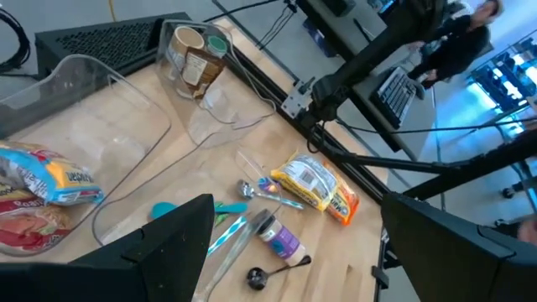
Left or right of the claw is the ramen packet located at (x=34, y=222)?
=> Left, I think.
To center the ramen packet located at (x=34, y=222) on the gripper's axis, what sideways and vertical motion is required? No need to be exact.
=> Move 25 cm left and 10 cm down.
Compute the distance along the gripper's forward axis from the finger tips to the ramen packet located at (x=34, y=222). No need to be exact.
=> About 13 cm, forward only.
